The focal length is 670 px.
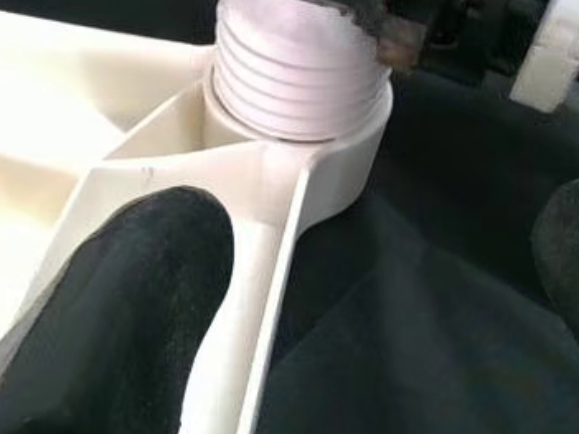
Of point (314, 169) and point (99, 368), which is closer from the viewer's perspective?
point (99, 368)

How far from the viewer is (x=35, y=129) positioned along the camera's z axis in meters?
0.20

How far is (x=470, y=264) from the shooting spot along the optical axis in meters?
0.20

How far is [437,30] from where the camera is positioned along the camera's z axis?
0.393 feet

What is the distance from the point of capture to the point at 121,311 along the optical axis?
0.224 feet

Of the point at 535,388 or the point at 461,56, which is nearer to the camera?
the point at 461,56

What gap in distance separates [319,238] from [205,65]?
62 millimetres

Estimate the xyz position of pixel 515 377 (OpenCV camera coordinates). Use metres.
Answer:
(0.062, 0.044, 0.183)

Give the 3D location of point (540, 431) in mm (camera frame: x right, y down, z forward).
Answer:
(66, 56, 175)

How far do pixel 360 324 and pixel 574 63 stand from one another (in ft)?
0.32

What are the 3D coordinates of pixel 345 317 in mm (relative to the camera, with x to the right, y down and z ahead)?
(16, 28, 189)

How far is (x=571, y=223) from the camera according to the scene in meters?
0.09

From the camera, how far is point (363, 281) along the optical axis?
19.6 centimetres

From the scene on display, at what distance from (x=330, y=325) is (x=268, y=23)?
0.275ft

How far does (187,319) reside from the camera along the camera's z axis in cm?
8.4

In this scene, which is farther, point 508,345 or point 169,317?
point 508,345

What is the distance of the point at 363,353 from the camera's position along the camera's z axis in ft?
0.60

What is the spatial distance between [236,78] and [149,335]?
0.11 m

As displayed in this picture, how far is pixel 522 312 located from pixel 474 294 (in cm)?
1.5

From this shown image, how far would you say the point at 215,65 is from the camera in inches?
7.12

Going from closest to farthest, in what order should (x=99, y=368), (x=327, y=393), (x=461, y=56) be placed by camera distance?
(x=99, y=368)
(x=461, y=56)
(x=327, y=393)

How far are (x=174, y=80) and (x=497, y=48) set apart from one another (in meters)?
0.11

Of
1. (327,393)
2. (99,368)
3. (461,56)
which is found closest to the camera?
(99,368)
